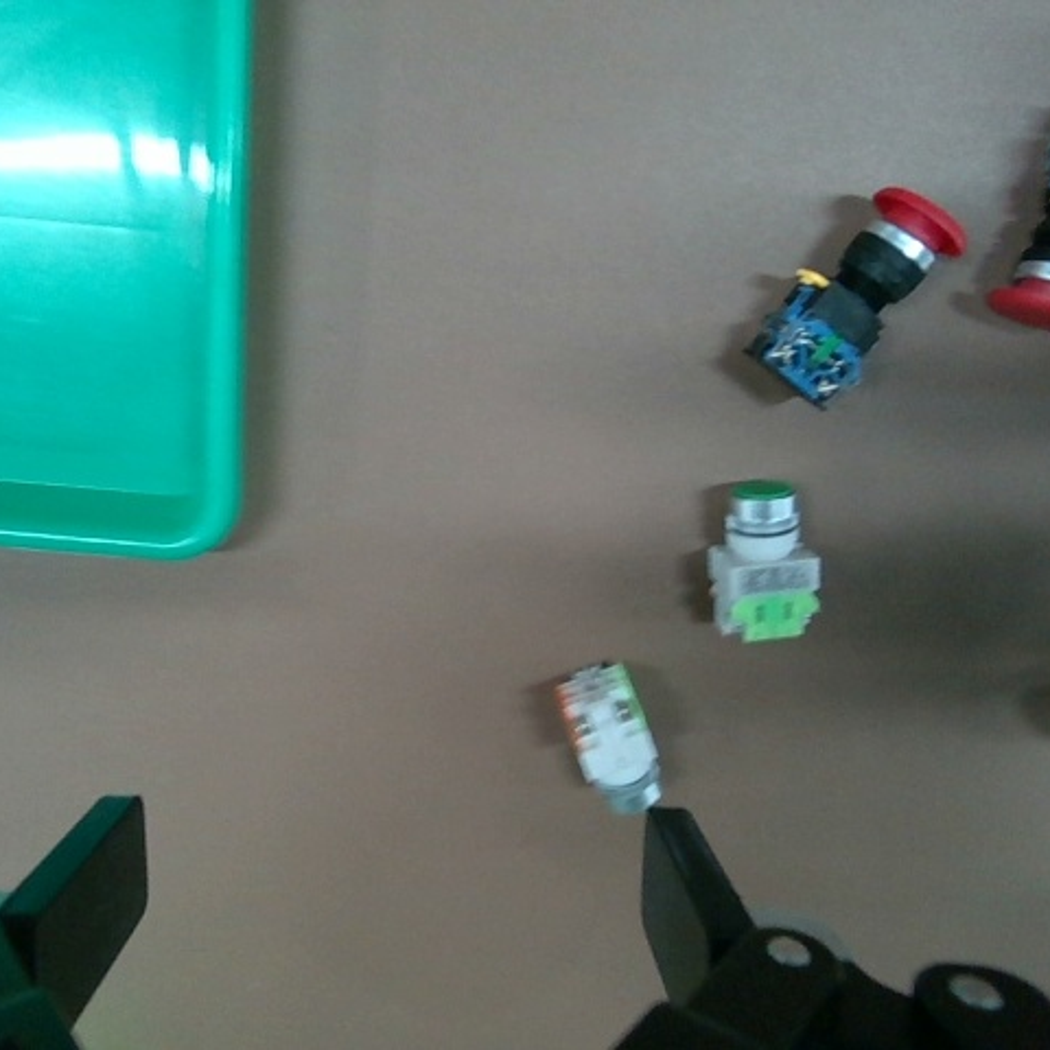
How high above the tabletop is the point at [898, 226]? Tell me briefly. Its height is 2.6cm.
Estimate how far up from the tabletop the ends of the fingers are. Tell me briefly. The tips are 21.4cm up.
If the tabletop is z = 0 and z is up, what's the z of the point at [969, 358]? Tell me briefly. It's 0.0cm up.
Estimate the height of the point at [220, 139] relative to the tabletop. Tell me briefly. Its height is 2.8cm.
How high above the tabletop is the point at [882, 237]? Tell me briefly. It's 2.6cm up.
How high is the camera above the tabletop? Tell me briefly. The camera is at 35.1cm.
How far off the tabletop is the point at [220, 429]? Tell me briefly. It's 2.8cm up.
